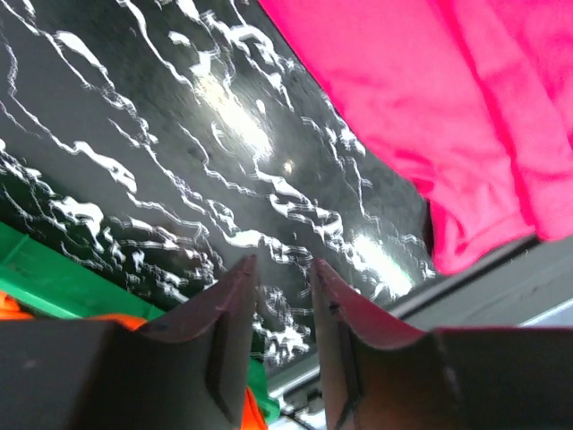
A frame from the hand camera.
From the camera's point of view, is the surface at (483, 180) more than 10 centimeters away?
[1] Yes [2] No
[1]
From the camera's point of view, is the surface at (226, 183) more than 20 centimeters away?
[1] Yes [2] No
[1]
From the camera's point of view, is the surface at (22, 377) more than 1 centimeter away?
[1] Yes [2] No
[1]
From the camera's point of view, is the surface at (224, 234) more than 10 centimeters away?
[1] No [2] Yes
[2]
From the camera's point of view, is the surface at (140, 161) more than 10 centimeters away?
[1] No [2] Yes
[2]
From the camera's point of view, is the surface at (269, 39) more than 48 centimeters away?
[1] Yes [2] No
[2]
